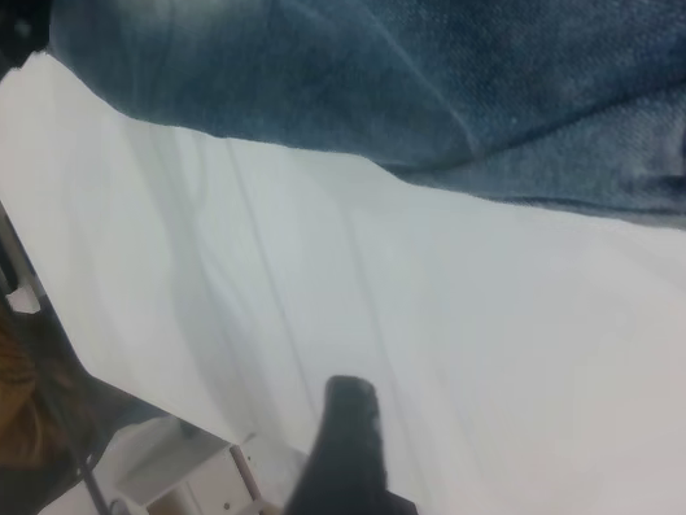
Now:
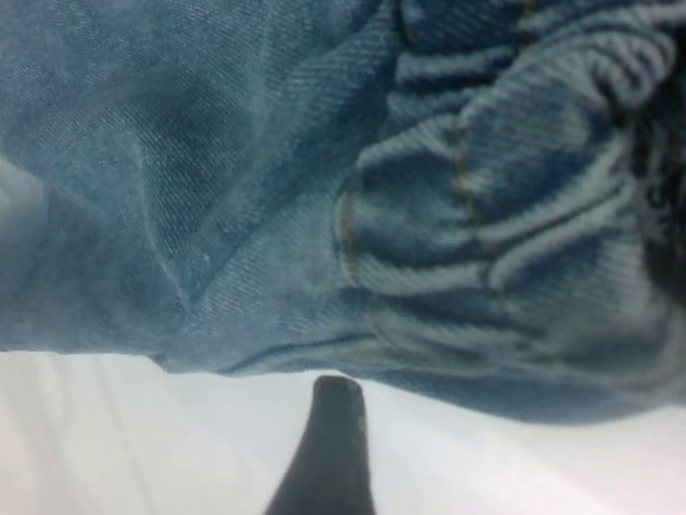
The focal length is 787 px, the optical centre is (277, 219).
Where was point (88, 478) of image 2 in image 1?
[246, 262]
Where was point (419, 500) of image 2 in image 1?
[603, 257]
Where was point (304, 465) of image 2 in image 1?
on the gripper
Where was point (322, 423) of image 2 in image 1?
on the gripper
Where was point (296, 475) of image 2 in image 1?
on the gripper
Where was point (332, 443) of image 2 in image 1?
on the gripper
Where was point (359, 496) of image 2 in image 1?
on the gripper
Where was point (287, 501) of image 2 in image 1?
on the gripper
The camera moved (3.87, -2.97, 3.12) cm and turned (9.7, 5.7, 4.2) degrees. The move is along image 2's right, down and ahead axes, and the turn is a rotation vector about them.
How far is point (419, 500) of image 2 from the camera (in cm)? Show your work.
Same point in image 1: (603, 257)
Lens distortion: small
With the camera's turn undone = (603, 257) rotated by (-9.7, -5.7, -4.2) degrees = (527, 368)
Disparity in y = 368 - 500 = -132 px
Pixels from centre = 368 - 219 = 149 px
Depth = (focal length · move down - pixels from centre · move ahead) / disparity = (787 · (-2.97) - 149 · 3.12) / (-132) = (-2337.39 - 464.88) / (-132) = -2802.27 / (-132) = 21.2 cm
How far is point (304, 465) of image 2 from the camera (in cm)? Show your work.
Same point in image 1: it moves with the camera, so can't triangulate
Estimated depth ≈ 9.8 cm
